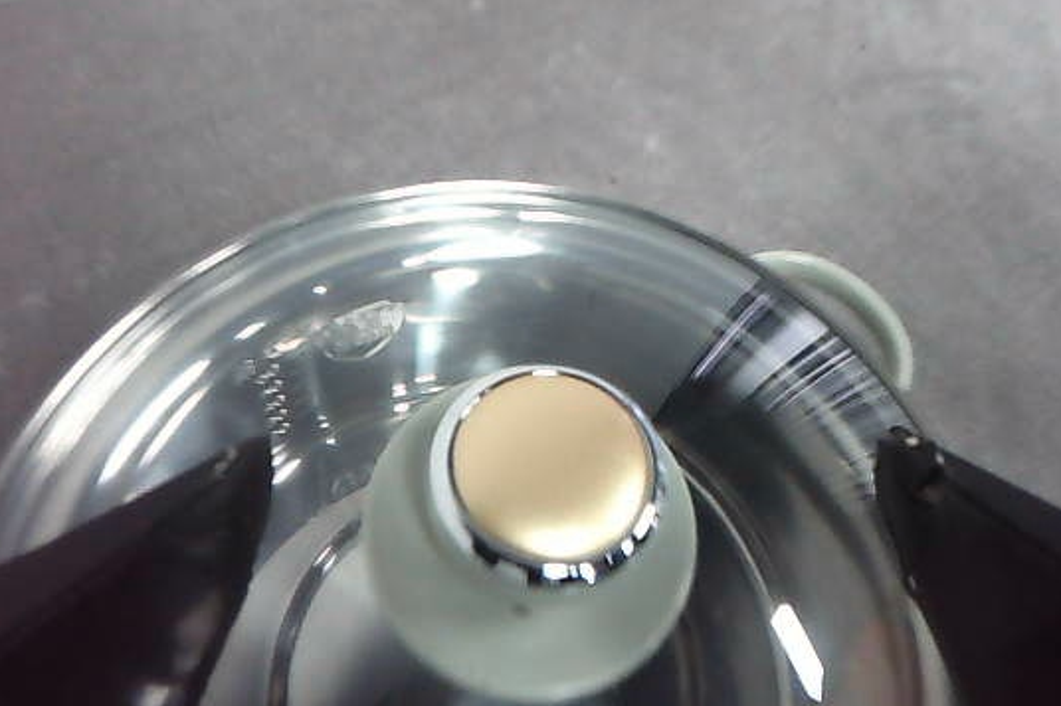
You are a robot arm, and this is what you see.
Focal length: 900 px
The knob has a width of 2.7 inches.
